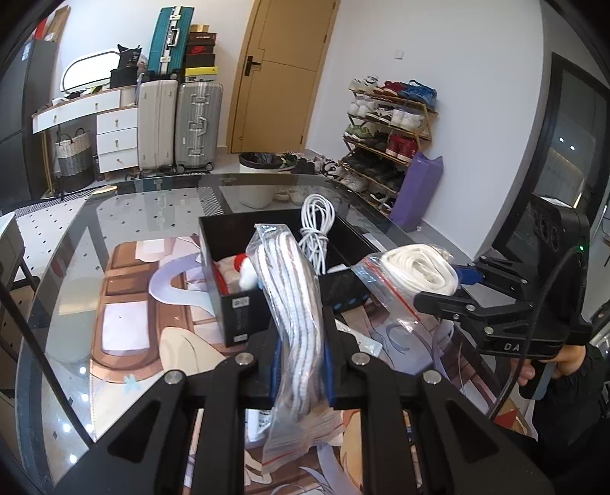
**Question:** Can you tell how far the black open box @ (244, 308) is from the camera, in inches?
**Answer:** It's roughly 6.9 inches from the lens.

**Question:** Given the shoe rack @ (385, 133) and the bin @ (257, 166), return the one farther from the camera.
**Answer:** The shoe rack lies farther out.

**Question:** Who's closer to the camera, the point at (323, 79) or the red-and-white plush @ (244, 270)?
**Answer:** Closer: the red-and-white plush @ (244, 270)

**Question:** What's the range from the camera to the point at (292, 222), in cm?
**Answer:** 29.8 centimetres from the camera.

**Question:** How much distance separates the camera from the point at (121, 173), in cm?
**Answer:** 135.5 centimetres.

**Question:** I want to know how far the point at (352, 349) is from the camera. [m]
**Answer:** It's about 0.087 metres away.

